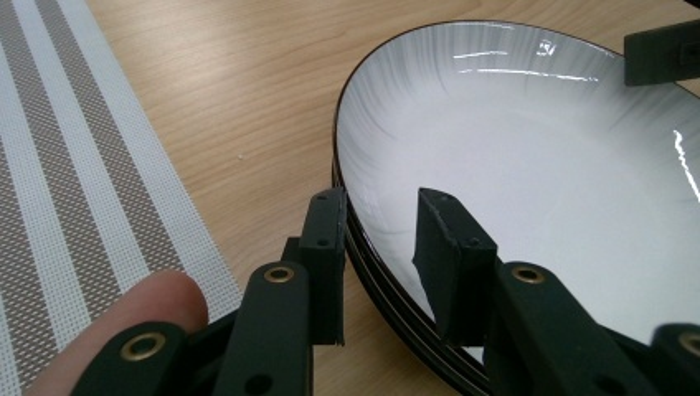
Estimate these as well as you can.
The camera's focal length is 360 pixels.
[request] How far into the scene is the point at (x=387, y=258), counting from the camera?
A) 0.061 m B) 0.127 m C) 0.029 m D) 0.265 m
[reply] B)
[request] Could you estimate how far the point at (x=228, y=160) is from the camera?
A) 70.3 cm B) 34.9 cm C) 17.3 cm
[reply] C)
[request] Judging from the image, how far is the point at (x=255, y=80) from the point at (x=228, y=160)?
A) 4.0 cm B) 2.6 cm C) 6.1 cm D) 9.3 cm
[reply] C)
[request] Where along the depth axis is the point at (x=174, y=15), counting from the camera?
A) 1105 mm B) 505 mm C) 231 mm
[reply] C)
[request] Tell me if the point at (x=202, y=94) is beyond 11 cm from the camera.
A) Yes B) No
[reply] A)
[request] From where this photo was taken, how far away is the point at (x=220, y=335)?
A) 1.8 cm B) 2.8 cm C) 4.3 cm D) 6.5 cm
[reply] D)
